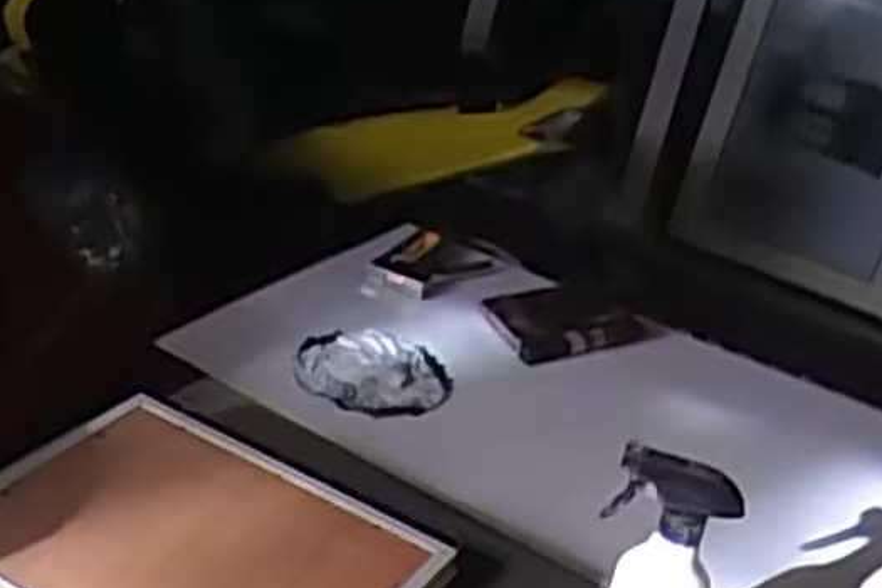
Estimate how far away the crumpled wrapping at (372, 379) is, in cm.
135.5
